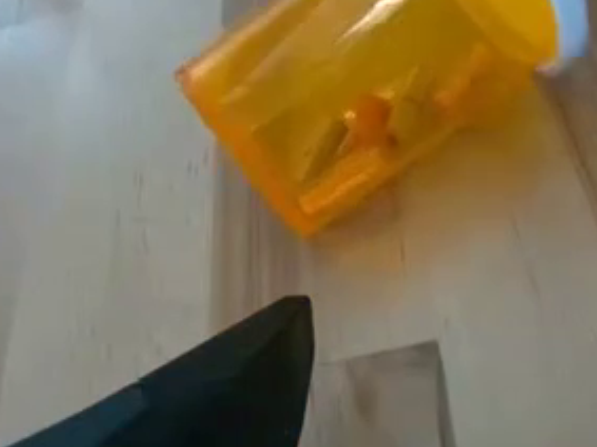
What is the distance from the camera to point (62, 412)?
0.140m

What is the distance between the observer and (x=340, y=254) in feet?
0.442

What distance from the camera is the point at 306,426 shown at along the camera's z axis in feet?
0.392

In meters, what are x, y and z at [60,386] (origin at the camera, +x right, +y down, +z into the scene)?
(-0.044, 0.031, 0.144)

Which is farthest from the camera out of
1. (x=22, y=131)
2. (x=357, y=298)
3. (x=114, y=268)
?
(x=22, y=131)

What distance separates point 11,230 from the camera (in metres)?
0.172

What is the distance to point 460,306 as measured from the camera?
0.391ft

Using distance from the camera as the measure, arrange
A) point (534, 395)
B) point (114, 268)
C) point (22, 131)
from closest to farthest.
point (534, 395), point (114, 268), point (22, 131)

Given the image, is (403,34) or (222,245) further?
(222,245)

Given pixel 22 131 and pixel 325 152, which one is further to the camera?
pixel 22 131

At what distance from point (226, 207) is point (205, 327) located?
0.089ft

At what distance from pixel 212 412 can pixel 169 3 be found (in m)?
0.150

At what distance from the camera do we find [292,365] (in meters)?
0.097

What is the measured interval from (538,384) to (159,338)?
0.073m

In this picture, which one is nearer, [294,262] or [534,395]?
[534,395]

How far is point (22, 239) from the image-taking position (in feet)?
0.556

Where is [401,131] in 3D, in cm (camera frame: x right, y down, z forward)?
(1.8, -1.6, 12.0)

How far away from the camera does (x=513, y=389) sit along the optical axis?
4.26 inches

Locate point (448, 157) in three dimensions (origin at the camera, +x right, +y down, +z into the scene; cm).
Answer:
(3.1, -1.4, 13.7)

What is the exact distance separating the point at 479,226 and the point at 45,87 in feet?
0.419

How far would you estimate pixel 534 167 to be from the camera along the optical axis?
128 mm

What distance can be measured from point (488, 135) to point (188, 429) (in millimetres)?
90

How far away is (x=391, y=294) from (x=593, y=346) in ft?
0.123
